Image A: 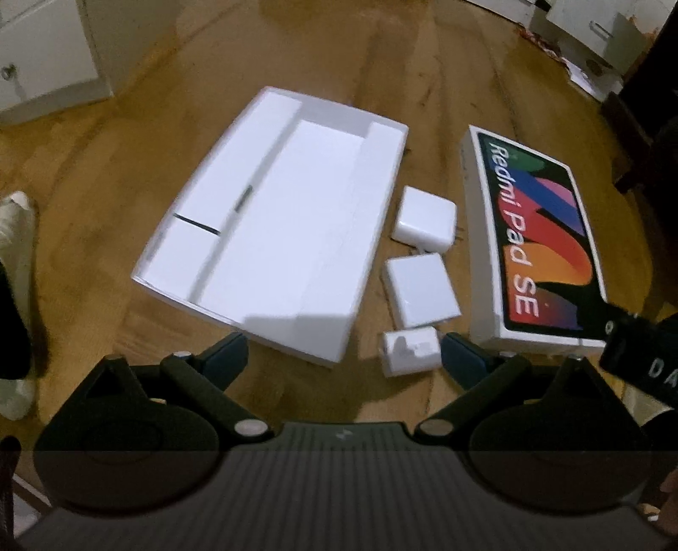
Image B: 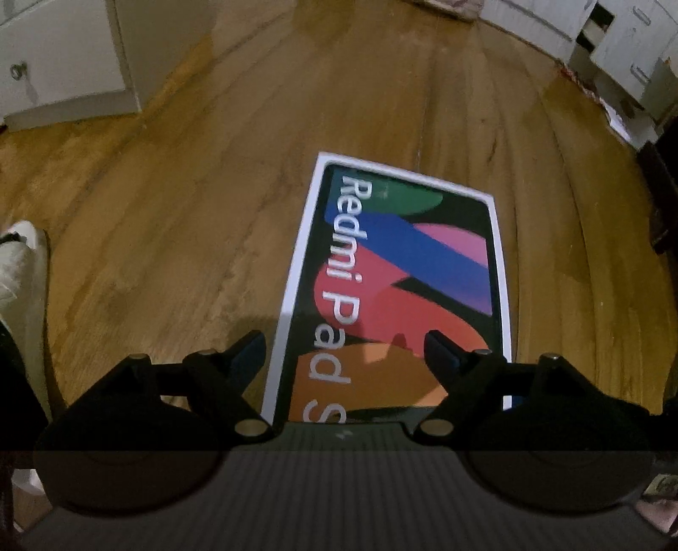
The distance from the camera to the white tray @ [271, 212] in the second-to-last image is 11 inches.
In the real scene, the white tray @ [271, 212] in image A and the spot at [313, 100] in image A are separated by 6 inches, point to point.
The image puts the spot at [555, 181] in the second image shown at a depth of 16 inches.
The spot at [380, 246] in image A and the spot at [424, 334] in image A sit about 4 inches from each other.
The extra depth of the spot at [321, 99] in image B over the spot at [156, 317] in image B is 6 inches.
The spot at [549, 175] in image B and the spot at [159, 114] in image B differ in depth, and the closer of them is the spot at [159, 114] in image B.
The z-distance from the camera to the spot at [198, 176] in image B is 11 inches.
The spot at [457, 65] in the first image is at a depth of 20 inches.
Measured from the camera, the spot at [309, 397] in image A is 9 inches away.
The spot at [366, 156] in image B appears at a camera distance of 13 inches.
